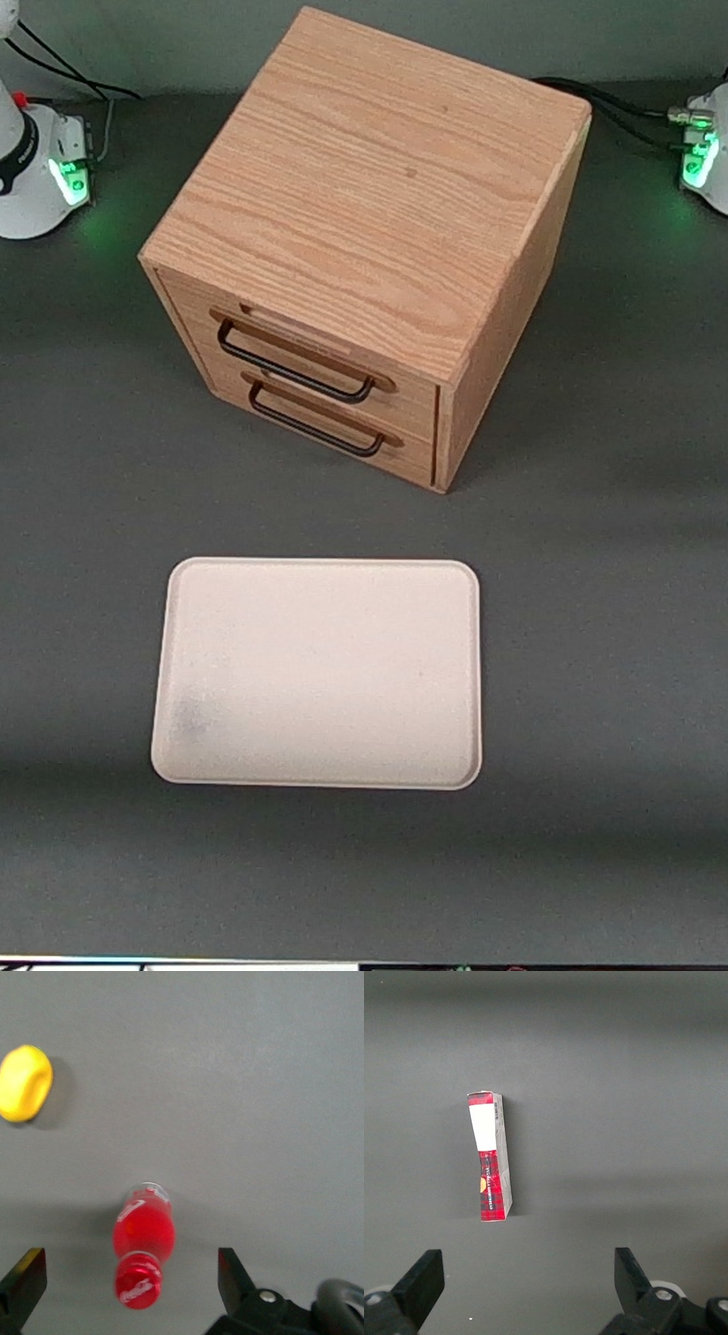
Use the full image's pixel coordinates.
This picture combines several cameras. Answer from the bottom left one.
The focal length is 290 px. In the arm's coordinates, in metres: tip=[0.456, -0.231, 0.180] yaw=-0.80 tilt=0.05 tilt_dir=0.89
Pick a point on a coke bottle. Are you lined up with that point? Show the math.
Coke bottle: at (143, 1244)
Spot straight below the gripper: (134, 1221)
Offset right in the picture ≈ 0.007 m
Offset up in the picture ≈ -0.011 m
Picture right, in the arm's axes = (cos(yaw), sin(yaw)) = (cos(-0.80), sin(-0.80)) = (0.697, -0.717)
Picture up, in the arm's axes = (-sin(yaw), cos(yaw)) = (0.717, 0.697)
Move = offset right × picture right + offset up × picture up = 0.007 × (0.697, -0.717) + (-0.011) × (0.717, 0.697) = (-0.003, -0.013) m
Target = tip + move = (0.456, -0.231) + (-0.003, -0.013) = (0.453, -0.244) m
Distance to move = √((-0.003)² + (-0.013)²) = 0.013 m
Lined up (within 0.02 m)? 0.013 < 0.02, so yes
